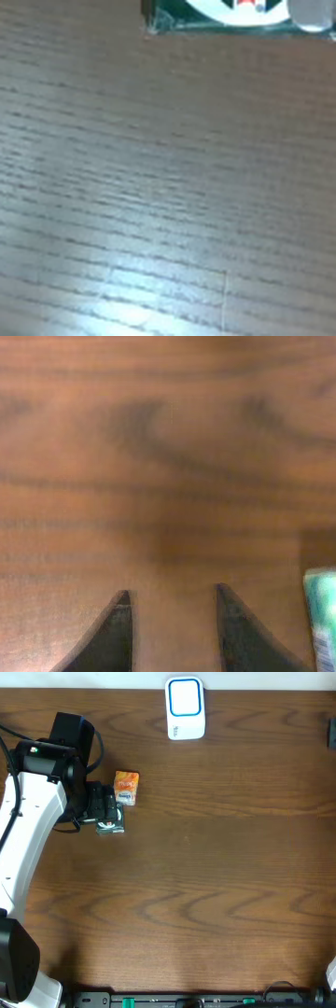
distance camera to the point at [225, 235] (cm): 26
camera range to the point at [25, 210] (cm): 25
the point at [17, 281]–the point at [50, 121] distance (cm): 7
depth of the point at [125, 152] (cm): 25
